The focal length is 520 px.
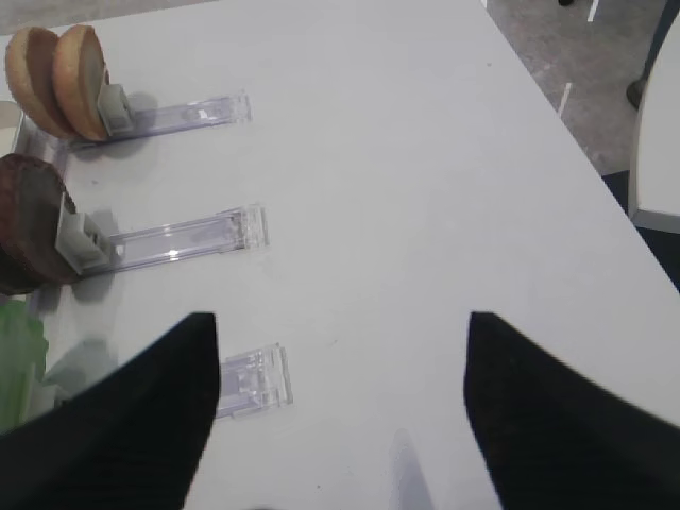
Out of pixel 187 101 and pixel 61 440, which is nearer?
pixel 61 440

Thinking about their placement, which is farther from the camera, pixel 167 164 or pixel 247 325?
pixel 167 164

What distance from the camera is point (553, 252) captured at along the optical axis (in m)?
0.364

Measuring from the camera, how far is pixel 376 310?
337 millimetres

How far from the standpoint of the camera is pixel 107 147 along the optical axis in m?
0.432

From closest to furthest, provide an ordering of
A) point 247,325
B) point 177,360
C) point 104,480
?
point 104,480, point 177,360, point 247,325

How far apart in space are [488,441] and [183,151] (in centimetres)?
38.0

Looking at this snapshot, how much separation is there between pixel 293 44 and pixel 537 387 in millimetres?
494

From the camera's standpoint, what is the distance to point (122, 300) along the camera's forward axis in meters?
0.344

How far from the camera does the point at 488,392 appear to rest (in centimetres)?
10.7

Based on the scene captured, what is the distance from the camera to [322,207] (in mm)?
391

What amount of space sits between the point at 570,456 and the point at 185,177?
1.251ft

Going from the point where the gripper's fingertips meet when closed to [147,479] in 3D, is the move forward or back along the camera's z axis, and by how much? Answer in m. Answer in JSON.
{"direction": "back", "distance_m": 0.042}

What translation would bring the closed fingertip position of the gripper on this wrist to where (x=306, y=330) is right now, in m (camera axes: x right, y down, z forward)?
(-0.023, 0.033, 0.207)

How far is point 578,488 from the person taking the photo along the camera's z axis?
71mm

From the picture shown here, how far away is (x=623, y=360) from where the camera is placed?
1.042 feet

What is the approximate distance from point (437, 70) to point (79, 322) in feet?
1.206

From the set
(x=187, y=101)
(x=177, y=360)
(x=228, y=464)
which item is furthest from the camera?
(x=187, y=101)

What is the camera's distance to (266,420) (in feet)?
0.973

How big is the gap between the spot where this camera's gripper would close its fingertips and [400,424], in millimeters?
194

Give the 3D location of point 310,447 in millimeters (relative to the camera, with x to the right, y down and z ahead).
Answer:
(-18, 116, 288)

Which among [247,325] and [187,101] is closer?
[247,325]

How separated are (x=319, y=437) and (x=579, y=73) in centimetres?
163.5

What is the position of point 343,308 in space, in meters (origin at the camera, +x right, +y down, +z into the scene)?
(0.000, 0.046, 0.338)

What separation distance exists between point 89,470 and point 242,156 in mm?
381

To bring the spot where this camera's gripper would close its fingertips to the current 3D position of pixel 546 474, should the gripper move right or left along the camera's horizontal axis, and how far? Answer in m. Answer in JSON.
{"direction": "right", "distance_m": 0.032}

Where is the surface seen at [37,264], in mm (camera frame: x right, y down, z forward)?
(-175, 14, 300)
